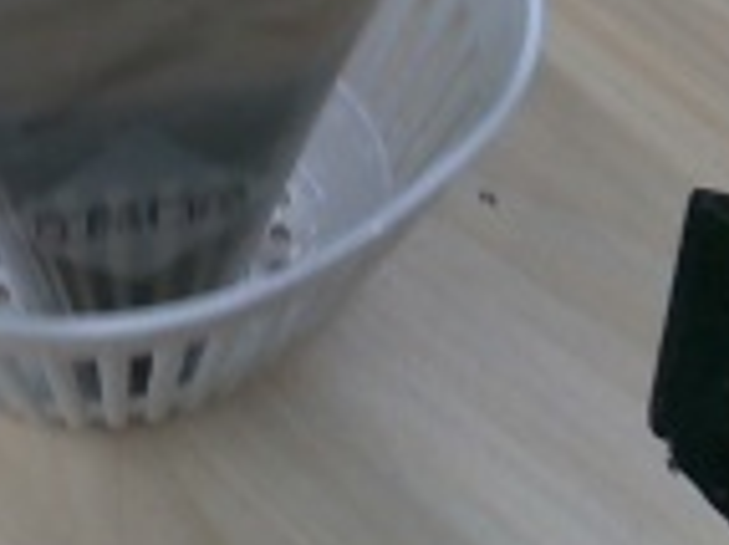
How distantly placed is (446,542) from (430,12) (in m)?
0.107

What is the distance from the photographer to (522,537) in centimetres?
23.8

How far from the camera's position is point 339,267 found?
146 millimetres

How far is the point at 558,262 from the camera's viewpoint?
10.19 inches

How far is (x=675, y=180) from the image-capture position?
271 mm

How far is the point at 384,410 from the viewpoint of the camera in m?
0.240

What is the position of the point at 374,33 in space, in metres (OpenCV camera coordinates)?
(0.002, -0.044, 0.205)

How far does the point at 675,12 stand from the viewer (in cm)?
28.6

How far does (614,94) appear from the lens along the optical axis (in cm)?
27.5

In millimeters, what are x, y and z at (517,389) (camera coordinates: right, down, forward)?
(30, 24, 248)

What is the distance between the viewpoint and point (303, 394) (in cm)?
23.8

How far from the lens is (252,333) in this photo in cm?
16.4

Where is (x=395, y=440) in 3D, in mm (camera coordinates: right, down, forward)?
(5, 34, 239)
